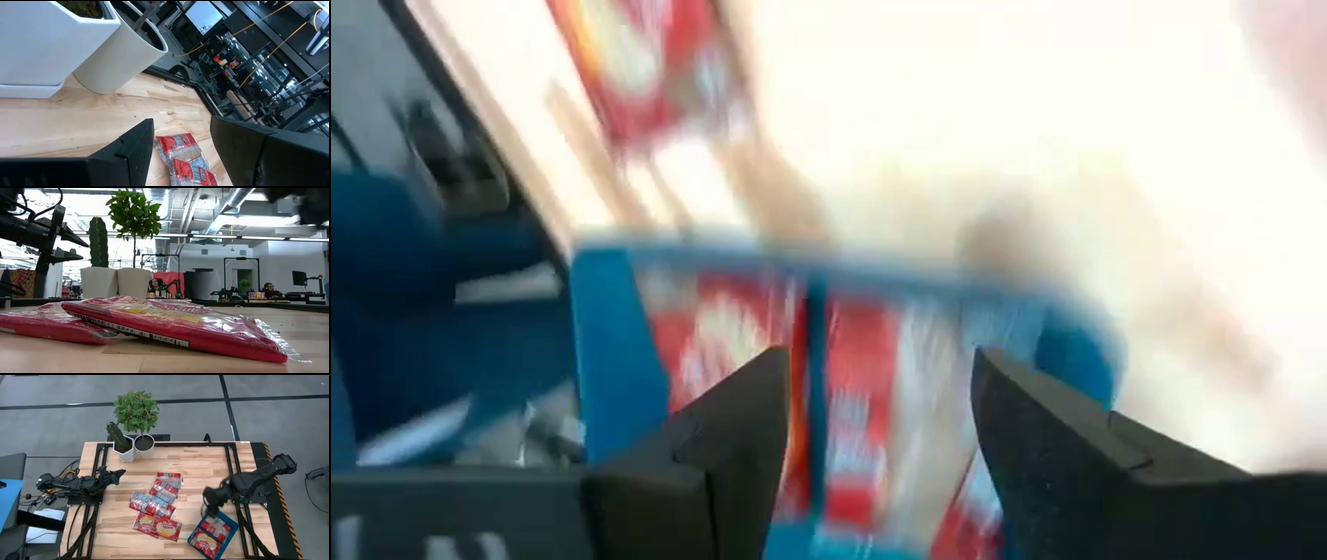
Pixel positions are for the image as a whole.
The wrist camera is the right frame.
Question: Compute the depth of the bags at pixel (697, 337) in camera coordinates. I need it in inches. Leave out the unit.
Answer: 11.1

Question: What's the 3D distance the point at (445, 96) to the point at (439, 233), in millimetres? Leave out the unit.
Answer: 118

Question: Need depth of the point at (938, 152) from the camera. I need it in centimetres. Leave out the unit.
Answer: 23.4

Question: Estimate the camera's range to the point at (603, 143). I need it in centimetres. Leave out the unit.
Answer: 31.3

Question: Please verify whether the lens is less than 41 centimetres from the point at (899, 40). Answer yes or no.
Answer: Yes

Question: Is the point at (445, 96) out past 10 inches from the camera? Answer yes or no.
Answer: Yes

